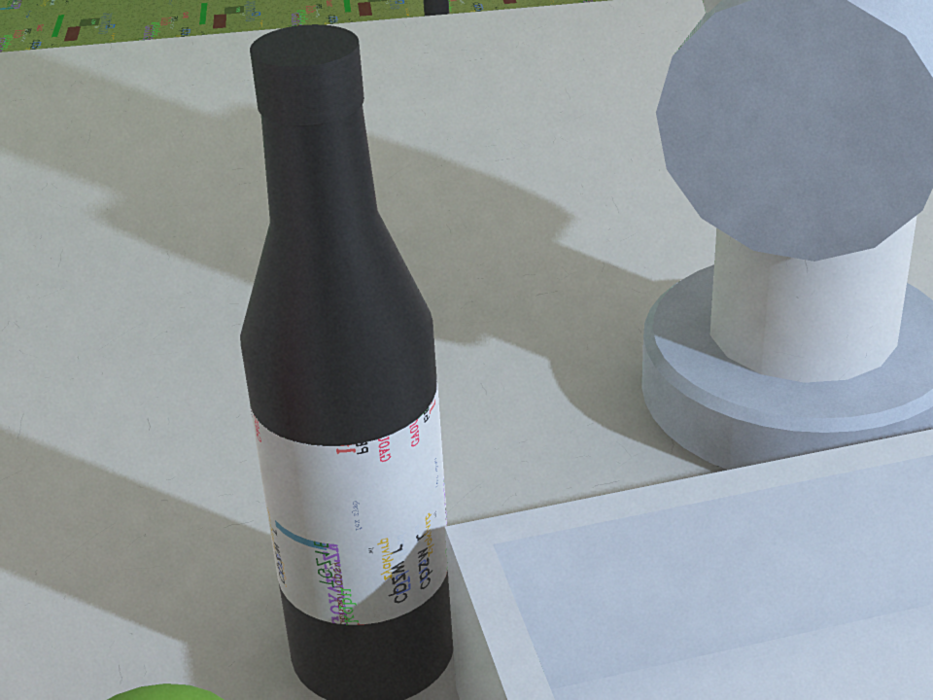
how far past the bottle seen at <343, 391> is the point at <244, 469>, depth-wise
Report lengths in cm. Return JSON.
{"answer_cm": 18.8}
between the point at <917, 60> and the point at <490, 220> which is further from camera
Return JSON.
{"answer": "point at <490, 220>"}
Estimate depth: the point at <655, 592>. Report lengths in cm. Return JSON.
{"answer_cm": 48.1}
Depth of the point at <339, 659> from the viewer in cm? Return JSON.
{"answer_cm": 48.4}
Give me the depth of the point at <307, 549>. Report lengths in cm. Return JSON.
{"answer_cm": 45.9}
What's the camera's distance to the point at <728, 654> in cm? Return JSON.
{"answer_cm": 50.4}
